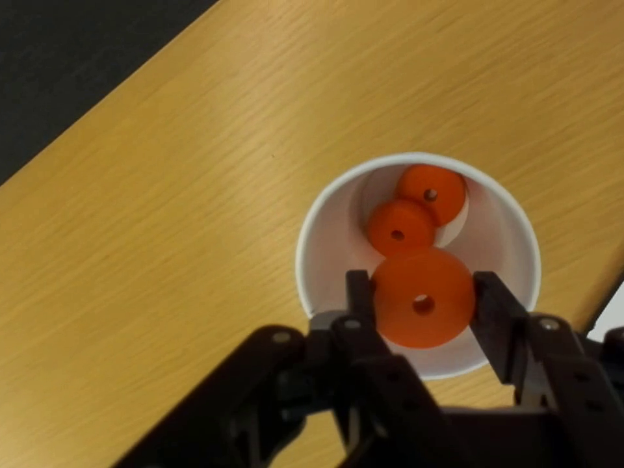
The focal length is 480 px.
depth of pixel (x=613, y=188): 9.8 in
pixel (x=40, y=125) depth value: 58.3 in
farther one between pixel (x=527, y=36) and pixel (x=402, y=287): Pixel (x=527, y=36)
farther from camera (pixel (x=589, y=426) vs pixel (x=75, y=313)): Pixel (x=75, y=313)
